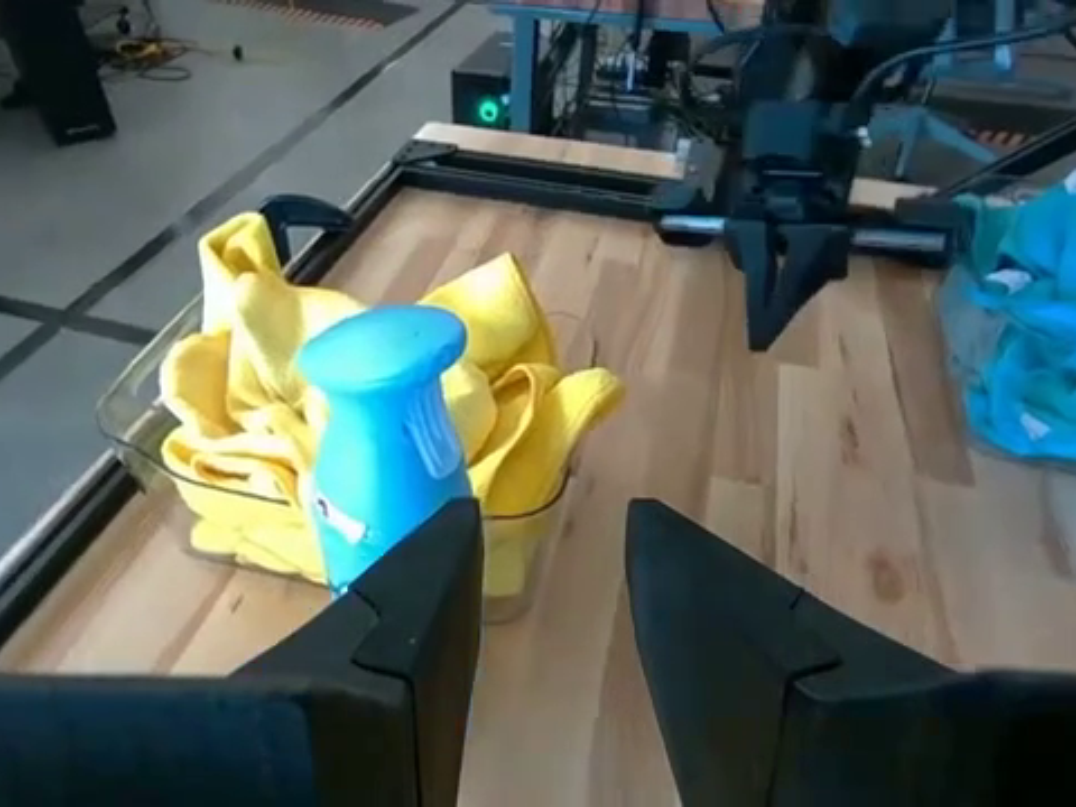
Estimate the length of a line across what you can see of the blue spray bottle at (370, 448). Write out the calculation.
Physical size ≈ 4.6 cm
Opposite edges: (318, 452), (457, 443)
Size in the image = √((457 - 318)² + (452 - 443)²) = 139 px
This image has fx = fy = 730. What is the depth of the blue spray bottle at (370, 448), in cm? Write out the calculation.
Distance = focal length × physical size / size in the image = 730 × 4.6 / 139 = 24.2 cm
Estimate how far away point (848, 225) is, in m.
0.427
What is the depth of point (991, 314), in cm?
51.0
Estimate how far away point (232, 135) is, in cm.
319.1
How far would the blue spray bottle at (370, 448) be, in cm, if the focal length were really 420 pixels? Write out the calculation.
Distance = focal length × physical size / size in the image = 420 × 4.6 / 139 = 13.9 cm
